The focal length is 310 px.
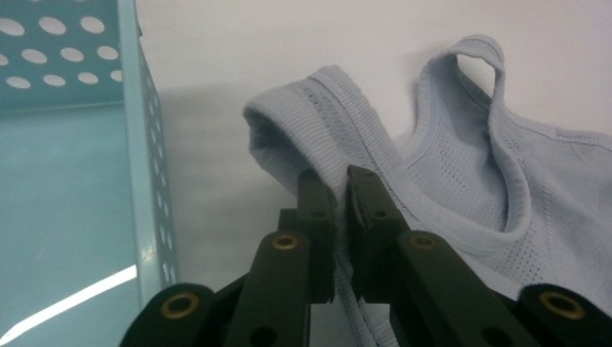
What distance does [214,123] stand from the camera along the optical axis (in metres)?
0.190

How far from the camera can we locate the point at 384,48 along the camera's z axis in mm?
239

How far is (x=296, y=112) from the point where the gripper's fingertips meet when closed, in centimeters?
3.2

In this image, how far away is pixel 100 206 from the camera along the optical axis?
0.159 metres

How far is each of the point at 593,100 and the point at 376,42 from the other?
0.200 metres

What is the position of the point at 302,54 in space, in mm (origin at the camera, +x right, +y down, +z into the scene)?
(-3, -85, 222)

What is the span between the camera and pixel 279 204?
0.181 meters

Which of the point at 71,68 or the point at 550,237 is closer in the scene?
the point at 71,68

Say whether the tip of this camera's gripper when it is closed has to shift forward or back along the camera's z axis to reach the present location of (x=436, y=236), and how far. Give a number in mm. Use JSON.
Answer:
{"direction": "back", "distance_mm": 39}

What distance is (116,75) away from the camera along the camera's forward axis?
0.529 ft

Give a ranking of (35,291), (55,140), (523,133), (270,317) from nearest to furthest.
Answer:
(270,317) → (35,291) → (55,140) → (523,133)

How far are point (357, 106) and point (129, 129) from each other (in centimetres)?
8.2

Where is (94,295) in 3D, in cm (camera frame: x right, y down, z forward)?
(-10.0, 5.7, 14.6)

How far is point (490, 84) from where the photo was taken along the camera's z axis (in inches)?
9.79

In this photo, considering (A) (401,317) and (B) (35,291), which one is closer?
(A) (401,317)

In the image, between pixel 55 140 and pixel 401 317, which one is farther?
pixel 55 140

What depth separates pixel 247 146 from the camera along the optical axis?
18.9 cm

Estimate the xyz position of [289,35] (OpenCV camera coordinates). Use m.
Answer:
(-0.012, -0.100, 0.225)

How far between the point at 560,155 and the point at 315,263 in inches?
9.31

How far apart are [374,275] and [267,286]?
33 millimetres

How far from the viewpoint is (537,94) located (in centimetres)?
25.6

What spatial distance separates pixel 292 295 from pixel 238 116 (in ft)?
0.508

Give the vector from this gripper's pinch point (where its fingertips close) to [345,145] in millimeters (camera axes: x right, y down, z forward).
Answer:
(6, -19, 10)

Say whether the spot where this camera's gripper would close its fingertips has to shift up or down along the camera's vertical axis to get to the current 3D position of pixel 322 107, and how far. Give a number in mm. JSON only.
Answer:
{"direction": "up", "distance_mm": 32}

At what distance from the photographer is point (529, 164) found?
0.213 metres

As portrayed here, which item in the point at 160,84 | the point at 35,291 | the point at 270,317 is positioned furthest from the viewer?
the point at 160,84

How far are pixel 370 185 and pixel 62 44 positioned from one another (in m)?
0.149
